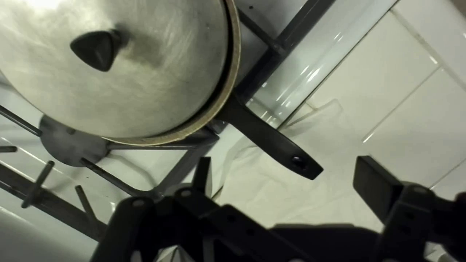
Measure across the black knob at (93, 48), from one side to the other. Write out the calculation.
Real span ~ 1.9 cm
Edges: (86, 63), (102, 31)
Span in pixels = sqrt((102 - 86)**2 + (63 - 31)**2) = 36 px
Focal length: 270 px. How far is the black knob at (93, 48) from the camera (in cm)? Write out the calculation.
Depth = focal length * real span / span in pixels = 270 * 1.9 / 36 = 14.2 cm
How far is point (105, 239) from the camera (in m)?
0.087
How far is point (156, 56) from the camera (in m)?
0.176
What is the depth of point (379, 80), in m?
0.276
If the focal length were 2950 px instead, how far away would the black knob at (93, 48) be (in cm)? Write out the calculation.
Depth = focal length * real span / span in pixels = 2950 * 1.9 / 36 = 155.7 cm
